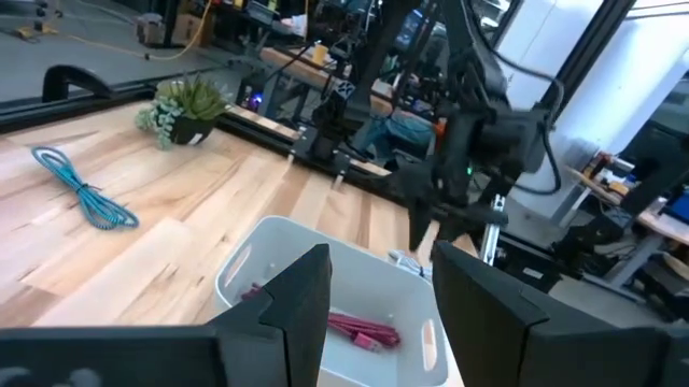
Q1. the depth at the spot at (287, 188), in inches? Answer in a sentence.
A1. The z-distance from the camera to the spot at (287, 188) is 23.7 inches.

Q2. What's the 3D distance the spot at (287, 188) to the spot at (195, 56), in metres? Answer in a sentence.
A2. As the crow flies, the spot at (287, 188) to the spot at (195, 56) is 4.146 metres.

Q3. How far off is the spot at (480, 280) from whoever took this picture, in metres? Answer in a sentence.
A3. From where the picture was taken, the spot at (480, 280) is about 0.077 metres away.

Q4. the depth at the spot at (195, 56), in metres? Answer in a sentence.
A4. From the viewpoint of this photo, the spot at (195, 56) is 4.031 metres away.

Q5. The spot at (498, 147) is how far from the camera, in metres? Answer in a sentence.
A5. From the lens, the spot at (498, 147) is about 0.428 metres away.

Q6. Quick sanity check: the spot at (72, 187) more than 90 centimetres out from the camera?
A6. No.

